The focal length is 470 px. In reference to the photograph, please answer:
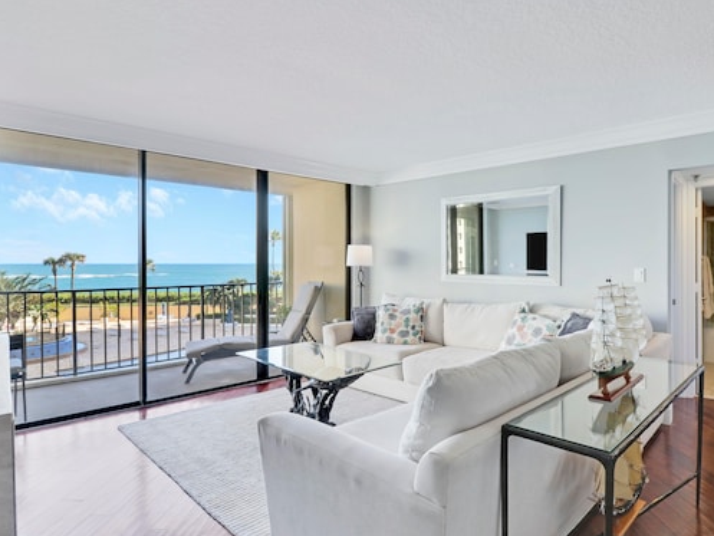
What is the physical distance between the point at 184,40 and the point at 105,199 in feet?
8.00

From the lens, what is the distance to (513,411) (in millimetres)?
1655

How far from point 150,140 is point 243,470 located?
2761mm

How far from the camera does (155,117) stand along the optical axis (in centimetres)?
358

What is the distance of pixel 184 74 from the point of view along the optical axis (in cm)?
273

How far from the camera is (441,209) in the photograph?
502cm

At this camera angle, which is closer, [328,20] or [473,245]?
[328,20]

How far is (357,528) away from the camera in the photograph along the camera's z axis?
1.56m

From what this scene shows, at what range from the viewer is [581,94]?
9.52 feet

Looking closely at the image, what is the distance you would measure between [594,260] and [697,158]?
1.06m

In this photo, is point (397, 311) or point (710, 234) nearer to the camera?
point (397, 311)

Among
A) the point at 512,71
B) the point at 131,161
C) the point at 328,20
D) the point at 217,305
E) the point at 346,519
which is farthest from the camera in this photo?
the point at 217,305

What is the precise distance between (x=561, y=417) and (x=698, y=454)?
1.27 meters

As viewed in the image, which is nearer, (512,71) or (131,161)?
(512,71)

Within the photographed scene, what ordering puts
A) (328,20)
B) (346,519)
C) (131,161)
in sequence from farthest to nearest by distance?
(131,161), (328,20), (346,519)

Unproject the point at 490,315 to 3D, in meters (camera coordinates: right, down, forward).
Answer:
(1.23, 0.44, 4.23)

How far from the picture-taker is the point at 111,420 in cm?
375

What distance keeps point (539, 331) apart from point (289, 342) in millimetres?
2514

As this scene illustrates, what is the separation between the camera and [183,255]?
4.59 m

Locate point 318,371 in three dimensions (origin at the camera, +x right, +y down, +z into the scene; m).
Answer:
(-0.25, 0.69, 3.13)

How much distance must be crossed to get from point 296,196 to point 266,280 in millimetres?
1126

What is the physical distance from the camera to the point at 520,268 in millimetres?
4411

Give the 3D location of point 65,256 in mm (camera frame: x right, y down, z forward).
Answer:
(-2453, -95, 4111)
